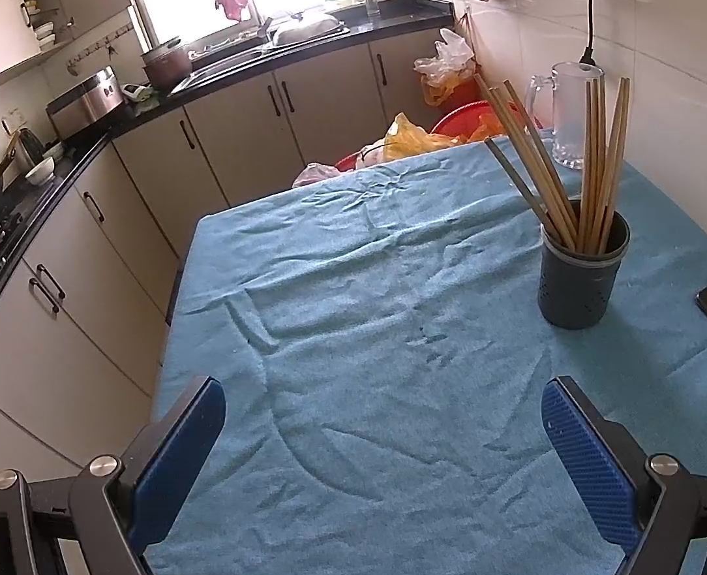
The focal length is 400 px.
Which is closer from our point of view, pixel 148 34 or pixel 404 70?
pixel 404 70

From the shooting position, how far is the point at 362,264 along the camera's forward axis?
0.481 m

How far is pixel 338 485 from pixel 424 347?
0.153m

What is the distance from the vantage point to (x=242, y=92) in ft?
4.339

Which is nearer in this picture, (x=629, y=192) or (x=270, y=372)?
(x=270, y=372)

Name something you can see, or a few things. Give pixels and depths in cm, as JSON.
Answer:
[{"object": "blue cloth", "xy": [387, 419], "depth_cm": 33.6}, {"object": "dark grey holder", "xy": [581, 267], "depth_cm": 28.7}]

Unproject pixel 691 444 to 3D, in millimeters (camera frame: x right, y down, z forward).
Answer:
(277, 138, 227)

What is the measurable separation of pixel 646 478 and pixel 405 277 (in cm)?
39.0

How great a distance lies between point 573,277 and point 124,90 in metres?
2.053

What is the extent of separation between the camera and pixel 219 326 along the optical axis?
463 mm

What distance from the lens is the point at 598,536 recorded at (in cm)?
21.2

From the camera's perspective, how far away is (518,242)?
1.449ft

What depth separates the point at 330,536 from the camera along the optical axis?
0.271m

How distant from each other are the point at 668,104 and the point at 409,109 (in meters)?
1.122

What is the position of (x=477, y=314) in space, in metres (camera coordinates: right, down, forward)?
(0.124, 0.028, 0.389)

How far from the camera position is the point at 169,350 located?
1.485 ft

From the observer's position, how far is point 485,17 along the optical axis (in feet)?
3.217

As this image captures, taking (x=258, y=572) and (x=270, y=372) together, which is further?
(x=270, y=372)
